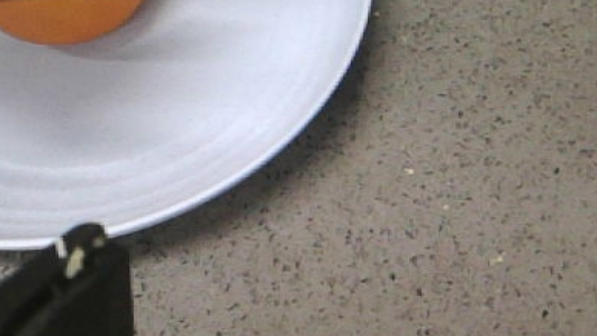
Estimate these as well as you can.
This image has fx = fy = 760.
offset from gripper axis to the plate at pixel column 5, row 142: 5 inches left; 2 inches down
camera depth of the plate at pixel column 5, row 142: 11 inches
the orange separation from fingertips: 8 inches
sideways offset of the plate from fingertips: 5 inches left
